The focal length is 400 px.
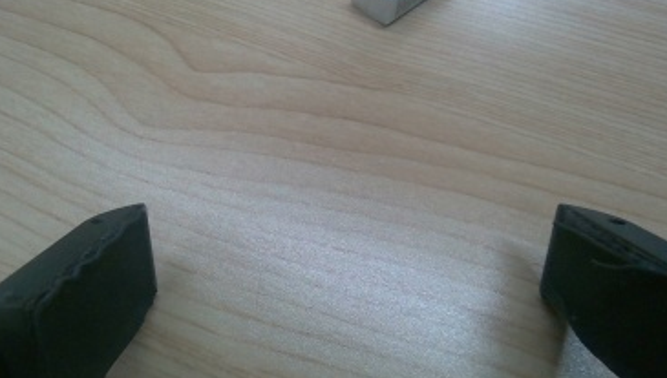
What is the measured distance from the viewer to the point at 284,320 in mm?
92

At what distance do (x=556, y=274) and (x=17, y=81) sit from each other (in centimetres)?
16.0

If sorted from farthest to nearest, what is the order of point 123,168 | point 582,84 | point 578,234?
point 582,84 → point 123,168 → point 578,234

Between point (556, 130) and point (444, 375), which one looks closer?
point (444, 375)

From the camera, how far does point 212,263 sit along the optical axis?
0.097m

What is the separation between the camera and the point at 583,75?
0.431 ft

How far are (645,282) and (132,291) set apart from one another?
0.285 ft

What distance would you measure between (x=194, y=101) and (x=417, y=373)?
0.318 feet

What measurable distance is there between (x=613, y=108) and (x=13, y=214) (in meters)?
0.175

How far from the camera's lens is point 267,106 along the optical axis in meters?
0.120

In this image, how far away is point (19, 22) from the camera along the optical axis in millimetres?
133

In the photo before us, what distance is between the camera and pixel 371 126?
11.9cm

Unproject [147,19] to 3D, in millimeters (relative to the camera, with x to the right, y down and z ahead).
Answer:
(-65, -60, 136)

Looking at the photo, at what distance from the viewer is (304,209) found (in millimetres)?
105

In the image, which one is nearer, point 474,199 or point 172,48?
point 474,199

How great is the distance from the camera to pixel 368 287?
0.317 ft

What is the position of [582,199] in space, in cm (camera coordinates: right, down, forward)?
(6.7, 0.3, 11.1)

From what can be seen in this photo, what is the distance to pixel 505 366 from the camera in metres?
0.090

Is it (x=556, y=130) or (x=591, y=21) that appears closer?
(x=556, y=130)

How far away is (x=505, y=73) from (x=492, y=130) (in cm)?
2.4

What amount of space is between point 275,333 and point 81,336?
0.140ft

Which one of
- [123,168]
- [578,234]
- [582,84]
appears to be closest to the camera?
[578,234]

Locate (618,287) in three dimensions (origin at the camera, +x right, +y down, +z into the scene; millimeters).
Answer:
(48, 17, 69)
